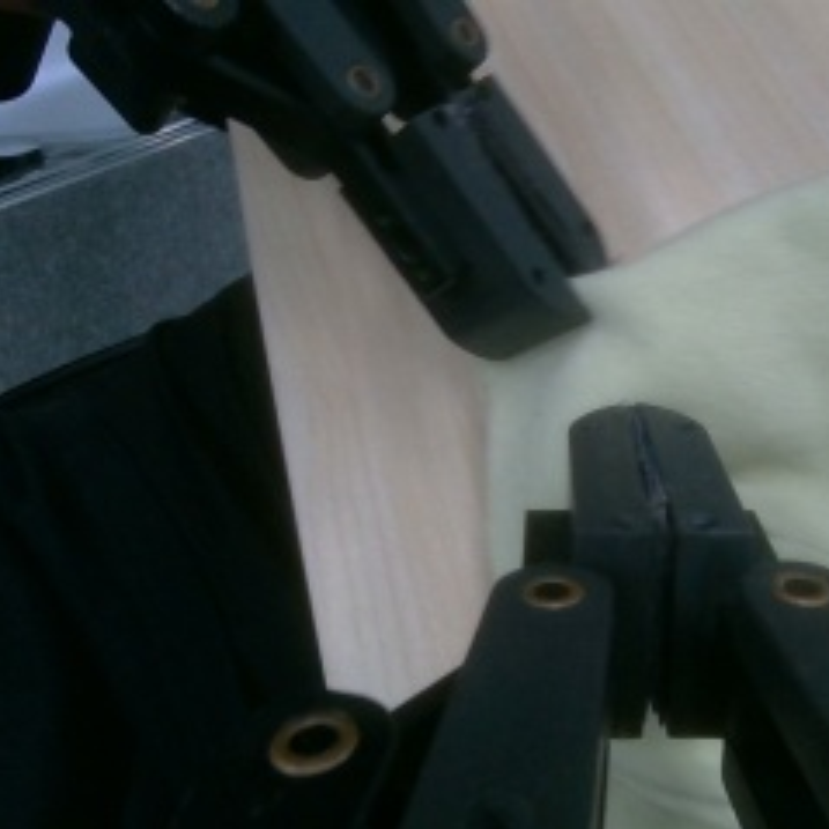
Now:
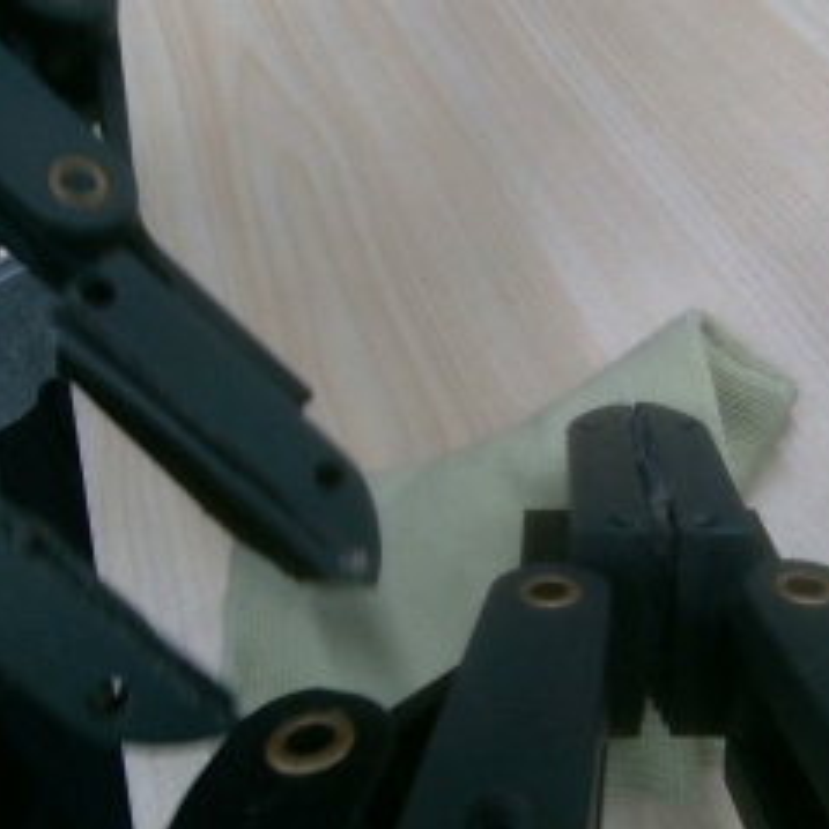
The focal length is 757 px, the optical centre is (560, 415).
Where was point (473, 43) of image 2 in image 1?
[700, 60]
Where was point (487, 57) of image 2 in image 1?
[715, 78]
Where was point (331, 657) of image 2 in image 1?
hidden
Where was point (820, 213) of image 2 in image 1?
out of view
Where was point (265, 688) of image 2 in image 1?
hidden
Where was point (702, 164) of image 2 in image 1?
out of view
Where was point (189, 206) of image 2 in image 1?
hidden
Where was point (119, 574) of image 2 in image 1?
[328, 567]
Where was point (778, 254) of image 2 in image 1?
out of view
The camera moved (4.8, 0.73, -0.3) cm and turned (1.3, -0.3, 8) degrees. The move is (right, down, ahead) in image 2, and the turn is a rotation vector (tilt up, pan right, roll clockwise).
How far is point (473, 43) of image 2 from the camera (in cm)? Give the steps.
Same point in image 1: (700, 60)
Lens distortion: small
Without the rotation = (700, 60) rotated by (-1.3, 0.3, -8) degrees = (653, 64)
Shift in x = 653 - 473 = 180 px
Pixels from centre = 653 - 560 = 93 px
Depth = (focal length × move right - pixels from centre × move ahead) / shift = (757 × 4.8 - 93 × (-0.3)) / 180 = (3633.6 - (-27.9)) / 180 = 3661.5 / 180 = 20.3 cm
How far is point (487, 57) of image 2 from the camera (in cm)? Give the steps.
Same point in image 1: (715, 78)
Lens distortion: small
Without the rotation = (715, 78) rotated by (-1.3, 0.3, -8) degrees = (671, 80)
Shift in x = 671 - 487 = 184 px
Pixels from centre = 671 - 560 = 111 px
Depth = (focal length × move right - pixels from centre × move ahead) / shift = (757 × 4.8 - 111 × (-0.3)) / 184 = (3633.6 - (-33.3)) / 184 = 3666.9 / 184 = 19.9 cm
